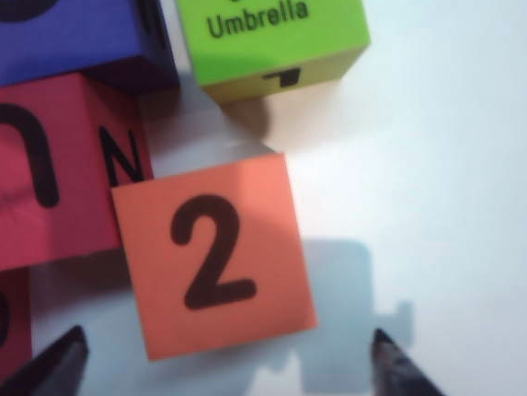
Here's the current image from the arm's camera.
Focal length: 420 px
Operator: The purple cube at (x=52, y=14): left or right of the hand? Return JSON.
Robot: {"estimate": "left"}
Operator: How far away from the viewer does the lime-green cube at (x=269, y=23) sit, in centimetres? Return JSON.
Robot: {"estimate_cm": 11.6}
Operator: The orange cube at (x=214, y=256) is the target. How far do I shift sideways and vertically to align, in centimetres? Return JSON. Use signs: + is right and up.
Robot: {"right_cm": -0.6, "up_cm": 0.3}
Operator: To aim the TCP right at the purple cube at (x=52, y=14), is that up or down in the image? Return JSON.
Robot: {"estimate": "up"}
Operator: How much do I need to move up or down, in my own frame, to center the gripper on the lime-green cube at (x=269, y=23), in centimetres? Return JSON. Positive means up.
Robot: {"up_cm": 6.0}
